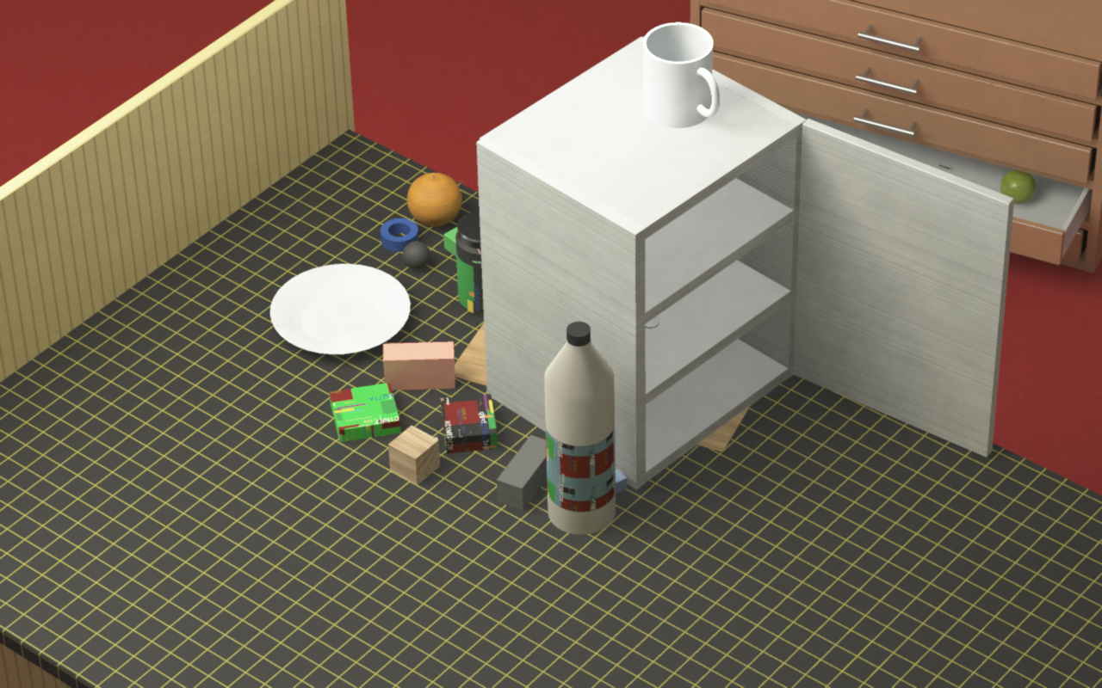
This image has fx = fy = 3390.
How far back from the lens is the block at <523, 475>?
4.40 meters
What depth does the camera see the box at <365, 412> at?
4.52 meters
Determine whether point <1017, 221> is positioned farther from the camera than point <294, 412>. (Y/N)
Y
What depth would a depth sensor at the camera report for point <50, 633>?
4.25 meters
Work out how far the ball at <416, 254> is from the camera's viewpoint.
4.76 meters
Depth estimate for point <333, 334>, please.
4.67 meters
